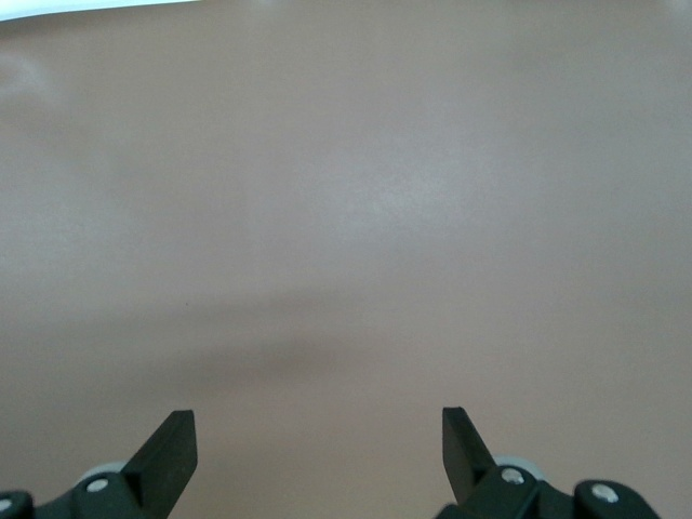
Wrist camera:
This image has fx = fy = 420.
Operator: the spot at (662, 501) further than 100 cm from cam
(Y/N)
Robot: N.
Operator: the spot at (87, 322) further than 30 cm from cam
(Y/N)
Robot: Y.
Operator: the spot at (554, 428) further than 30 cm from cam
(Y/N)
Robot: Y.
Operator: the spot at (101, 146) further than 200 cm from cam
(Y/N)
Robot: N.
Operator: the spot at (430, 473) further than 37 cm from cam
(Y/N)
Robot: Y.
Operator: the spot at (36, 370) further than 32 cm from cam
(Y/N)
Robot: Y.
